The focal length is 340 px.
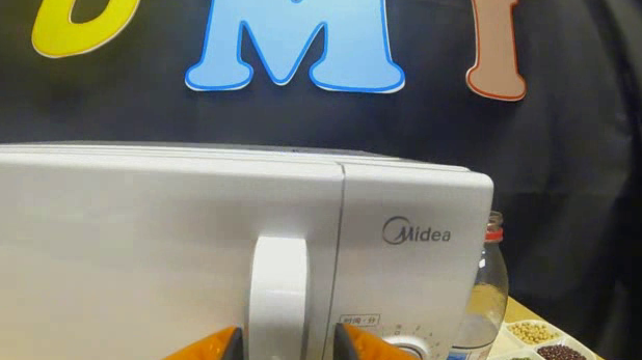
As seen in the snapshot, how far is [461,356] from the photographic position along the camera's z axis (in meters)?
0.185

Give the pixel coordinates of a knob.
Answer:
(412,348)

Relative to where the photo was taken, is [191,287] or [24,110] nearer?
[191,287]

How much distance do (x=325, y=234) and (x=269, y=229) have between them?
2.3cm

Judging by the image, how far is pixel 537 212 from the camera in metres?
0.553

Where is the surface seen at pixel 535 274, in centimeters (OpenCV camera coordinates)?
(43.6, 20.8, 56.1)

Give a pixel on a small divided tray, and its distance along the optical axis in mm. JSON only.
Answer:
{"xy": [540, 358], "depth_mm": 271}

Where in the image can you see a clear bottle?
[483, 296]

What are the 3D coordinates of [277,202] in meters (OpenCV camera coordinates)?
(-0.017, 0.010, 0.134)

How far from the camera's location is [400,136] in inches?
20.19

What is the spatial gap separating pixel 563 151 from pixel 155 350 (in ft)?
2.331

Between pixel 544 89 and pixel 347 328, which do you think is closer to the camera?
pixel 347 328

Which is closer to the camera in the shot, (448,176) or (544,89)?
(448,176)

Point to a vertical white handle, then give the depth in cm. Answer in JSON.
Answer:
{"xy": [278, 327], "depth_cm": 11.2}

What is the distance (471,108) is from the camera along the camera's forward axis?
523mm

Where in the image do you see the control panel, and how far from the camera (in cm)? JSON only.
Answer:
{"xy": [418, 274], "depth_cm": 14.1}

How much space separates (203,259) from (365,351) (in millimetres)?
80

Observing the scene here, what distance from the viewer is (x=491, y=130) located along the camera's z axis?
0.532m

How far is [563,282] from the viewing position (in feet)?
1.821

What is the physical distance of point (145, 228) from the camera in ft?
0.431

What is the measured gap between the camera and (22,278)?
0.423 ft

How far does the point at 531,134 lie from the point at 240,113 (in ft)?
1.678
